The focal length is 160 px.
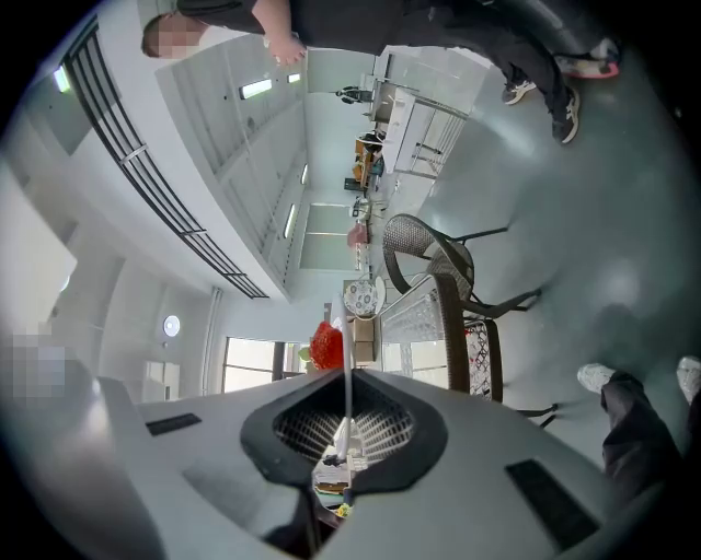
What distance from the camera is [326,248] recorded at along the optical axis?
474.0 centimetres

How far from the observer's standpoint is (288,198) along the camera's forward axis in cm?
354.0

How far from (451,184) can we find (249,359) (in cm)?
498.0

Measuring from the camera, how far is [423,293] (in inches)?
17.59

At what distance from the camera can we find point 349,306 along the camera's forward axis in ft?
5.56

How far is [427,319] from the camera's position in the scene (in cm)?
42.5

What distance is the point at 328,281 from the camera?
14.120ft

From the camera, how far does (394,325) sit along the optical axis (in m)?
0.68

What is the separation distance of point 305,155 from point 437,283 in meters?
5.84

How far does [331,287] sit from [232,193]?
300.4 cm

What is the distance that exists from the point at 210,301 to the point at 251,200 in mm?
2847

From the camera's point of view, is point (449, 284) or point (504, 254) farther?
point (504, 254)

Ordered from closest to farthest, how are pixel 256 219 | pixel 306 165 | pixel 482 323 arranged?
1. pixel 482 323
2. pixel 256 219
3. pixel 306 165

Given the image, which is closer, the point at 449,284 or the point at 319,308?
the point at 449,284

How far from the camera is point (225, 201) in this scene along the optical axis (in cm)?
138.9

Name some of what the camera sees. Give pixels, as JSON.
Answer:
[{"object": "plate", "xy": [346, 352]}, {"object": "strawberries", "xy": [326, 345]}]

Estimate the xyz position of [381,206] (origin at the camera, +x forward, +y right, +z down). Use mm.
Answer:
(3559, 691, -1781)

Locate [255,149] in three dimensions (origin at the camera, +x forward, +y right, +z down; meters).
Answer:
(1.959, -1.511, -2.122)
